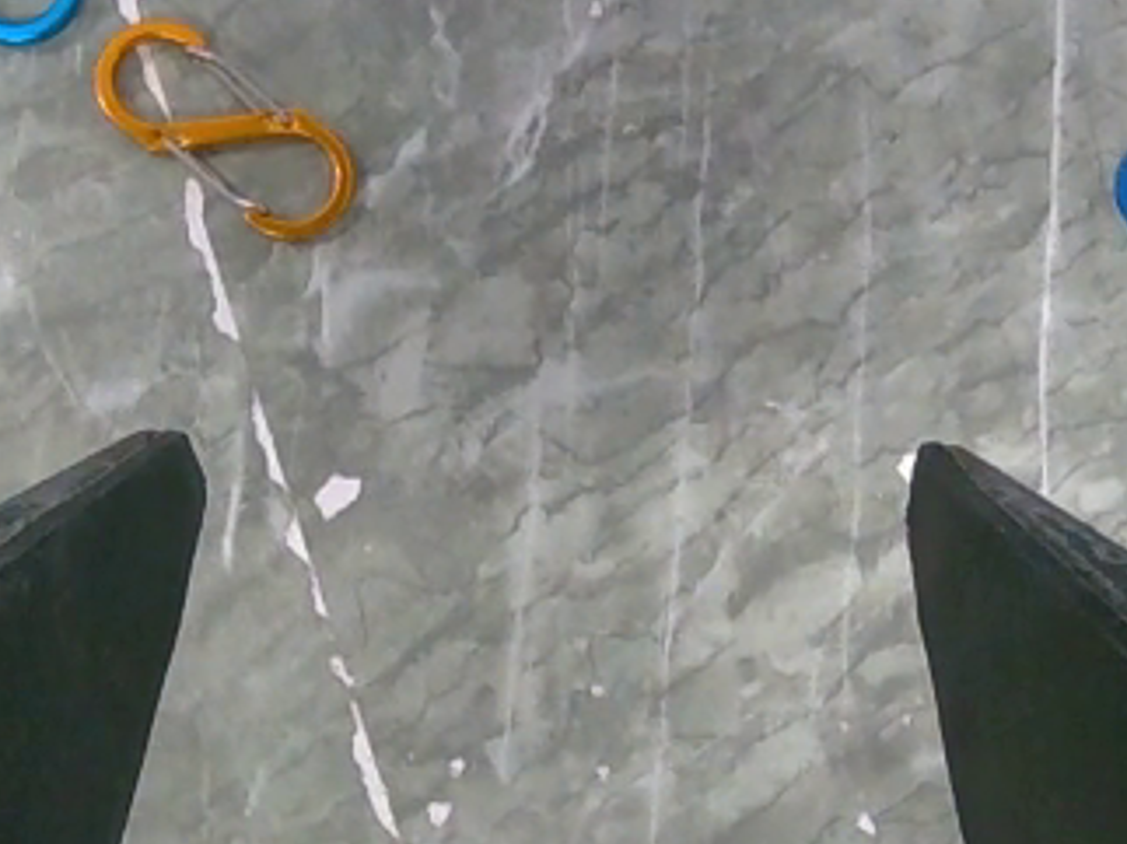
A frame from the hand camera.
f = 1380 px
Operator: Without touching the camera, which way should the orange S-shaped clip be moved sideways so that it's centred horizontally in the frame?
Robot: Right
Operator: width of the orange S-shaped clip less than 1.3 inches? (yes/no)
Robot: Yes
